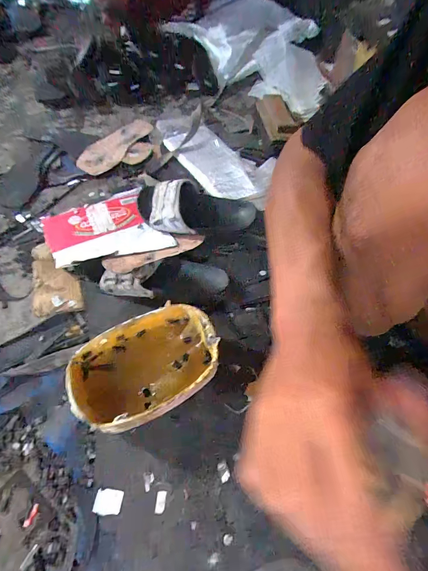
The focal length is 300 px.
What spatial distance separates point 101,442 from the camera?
44.0cm

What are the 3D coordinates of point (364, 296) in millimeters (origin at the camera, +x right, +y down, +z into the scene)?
(128, 9, 260)

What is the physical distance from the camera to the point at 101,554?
380 millimetres

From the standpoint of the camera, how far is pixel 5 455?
0.43 meters

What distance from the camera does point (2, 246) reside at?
1.968 ft

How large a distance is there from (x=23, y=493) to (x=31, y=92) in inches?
36.38

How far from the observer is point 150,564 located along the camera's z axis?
1.220ft

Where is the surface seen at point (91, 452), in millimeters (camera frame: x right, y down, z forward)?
(-175, 238, 434)

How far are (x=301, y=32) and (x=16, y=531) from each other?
1.35m

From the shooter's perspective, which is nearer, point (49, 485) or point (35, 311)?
point (49, 485)

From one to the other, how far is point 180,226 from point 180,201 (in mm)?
48

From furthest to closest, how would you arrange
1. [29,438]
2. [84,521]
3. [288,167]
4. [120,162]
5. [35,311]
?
[120,162] > [35,311] > [29,438] > [84,521] > [288,167]

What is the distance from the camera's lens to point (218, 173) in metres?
0.69

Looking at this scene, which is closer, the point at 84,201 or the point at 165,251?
the point at 165,251

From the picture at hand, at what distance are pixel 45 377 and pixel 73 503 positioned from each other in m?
0.18

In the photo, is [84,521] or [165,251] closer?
[84,521]

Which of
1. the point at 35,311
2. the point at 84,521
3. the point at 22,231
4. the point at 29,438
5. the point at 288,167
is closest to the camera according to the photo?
the point at 288,167

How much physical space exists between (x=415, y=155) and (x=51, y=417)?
1.768ft

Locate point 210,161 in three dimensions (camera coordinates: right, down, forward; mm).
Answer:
(-7, -293, 721)

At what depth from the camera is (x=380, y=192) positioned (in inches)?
9.27

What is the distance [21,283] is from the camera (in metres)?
0.56

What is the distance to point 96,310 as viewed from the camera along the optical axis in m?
0.54

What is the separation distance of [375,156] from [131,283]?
15.66 inches
